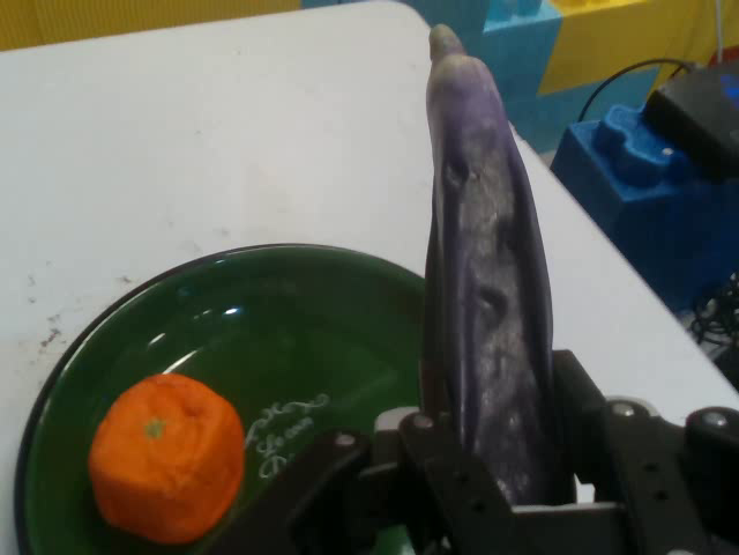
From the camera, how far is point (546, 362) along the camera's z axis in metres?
0.17

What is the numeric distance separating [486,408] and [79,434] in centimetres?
22.6

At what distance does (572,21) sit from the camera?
3.684ft

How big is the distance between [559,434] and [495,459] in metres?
0.02

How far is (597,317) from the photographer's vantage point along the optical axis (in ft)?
1.37

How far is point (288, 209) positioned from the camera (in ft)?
1.45

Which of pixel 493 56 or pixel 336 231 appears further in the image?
pixel 493 56

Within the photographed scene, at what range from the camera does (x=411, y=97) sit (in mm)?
532

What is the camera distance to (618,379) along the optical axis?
1.280 feet

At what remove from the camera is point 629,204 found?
34.93 inches

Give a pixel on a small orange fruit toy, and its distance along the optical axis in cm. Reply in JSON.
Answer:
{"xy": [168, 457], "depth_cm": 28.0}

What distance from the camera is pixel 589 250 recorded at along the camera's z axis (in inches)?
17.76

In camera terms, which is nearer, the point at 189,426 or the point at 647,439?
the point at 647,439

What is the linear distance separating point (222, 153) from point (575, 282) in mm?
245

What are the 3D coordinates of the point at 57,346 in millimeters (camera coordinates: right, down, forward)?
(-161, 36, 362)

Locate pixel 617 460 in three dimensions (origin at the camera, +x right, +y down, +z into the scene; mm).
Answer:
(40, 30, 115)

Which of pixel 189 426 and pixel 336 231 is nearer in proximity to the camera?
pixel 189 426

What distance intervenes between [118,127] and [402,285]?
0.766 ft
